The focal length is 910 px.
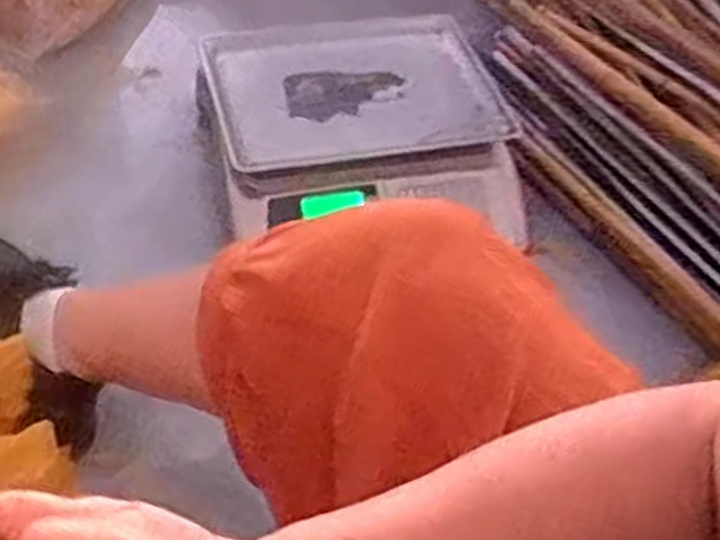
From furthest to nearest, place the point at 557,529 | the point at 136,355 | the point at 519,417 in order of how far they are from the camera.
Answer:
the point at 136,355 → the point at 519,417 → the point at 557,529

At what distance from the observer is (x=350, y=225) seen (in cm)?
57.3

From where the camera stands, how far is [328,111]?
108.6 centimetres

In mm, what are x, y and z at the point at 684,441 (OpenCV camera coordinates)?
(130, 68, 385)

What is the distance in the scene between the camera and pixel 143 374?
0.757 metres

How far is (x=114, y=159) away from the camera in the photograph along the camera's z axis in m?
1.107

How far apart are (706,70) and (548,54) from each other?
0.185 m

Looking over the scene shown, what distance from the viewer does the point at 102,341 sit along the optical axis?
2.443 feet

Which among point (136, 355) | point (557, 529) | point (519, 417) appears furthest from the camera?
point (136, 355)

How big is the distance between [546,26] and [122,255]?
0.624 meters

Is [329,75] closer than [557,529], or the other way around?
[557,529]

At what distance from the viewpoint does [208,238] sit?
117.5 centimetres

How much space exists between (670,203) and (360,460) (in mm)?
700

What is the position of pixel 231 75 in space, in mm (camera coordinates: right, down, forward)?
(-157, -238, 1095)

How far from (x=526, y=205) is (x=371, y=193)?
183mm

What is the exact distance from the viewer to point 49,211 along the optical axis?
42.15 inches

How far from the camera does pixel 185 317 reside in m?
0.727

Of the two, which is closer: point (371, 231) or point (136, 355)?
point (371, 231)

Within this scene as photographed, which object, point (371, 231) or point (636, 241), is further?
point (636, 241)

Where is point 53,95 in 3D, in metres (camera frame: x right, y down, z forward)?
(-0.374, -0.211, 1.077)

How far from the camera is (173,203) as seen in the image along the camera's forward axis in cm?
115.3

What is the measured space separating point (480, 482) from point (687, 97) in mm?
827

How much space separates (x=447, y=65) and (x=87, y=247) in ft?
1.647
